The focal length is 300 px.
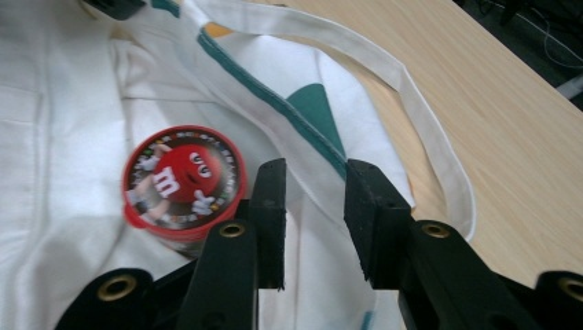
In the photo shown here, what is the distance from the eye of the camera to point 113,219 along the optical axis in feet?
0.63

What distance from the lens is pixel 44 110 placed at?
217 millimetres

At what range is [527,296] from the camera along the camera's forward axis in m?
0.06

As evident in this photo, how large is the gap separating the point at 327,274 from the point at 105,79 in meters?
0.22

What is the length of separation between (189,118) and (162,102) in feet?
0.09

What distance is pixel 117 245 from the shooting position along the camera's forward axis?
0.19 metres

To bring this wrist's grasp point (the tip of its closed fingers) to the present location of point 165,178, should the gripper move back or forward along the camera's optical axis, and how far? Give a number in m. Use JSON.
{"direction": "forward", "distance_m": 0.043}

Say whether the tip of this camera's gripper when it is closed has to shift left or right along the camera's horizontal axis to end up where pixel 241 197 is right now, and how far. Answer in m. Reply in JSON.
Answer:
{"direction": "left", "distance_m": 0.035}

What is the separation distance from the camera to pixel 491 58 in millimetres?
352

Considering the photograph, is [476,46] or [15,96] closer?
[15,96]

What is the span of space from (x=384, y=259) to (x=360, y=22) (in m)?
0.34

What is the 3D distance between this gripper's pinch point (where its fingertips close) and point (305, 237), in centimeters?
8.3

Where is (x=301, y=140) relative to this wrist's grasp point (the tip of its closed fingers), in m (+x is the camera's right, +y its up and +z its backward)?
(-0.003, 0.020, -0.057)

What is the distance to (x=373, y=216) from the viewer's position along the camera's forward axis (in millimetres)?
77

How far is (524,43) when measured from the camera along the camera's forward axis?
1399mm

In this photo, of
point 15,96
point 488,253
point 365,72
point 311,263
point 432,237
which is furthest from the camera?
point 365,72

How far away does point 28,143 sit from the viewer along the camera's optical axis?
0.668 feet

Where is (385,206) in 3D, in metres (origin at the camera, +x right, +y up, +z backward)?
(0.024, -0.010, -0.074)

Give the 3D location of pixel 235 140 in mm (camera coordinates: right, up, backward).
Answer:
(-47, 20, -257)

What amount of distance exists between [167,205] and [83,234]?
7.7 cm

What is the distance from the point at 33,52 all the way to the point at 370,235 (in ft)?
0.91

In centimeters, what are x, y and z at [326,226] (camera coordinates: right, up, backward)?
(2.2, -3.8, -18.6)

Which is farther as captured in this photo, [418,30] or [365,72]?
[418,30]

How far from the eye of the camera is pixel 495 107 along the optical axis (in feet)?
1.04

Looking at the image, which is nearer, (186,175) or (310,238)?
(186,175)

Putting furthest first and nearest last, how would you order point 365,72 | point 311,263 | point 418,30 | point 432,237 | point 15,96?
point 418,30 → point 365,72 → point 15,96 → point 311,263 → point 432,237

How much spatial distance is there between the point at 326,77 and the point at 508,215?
0.20 meters
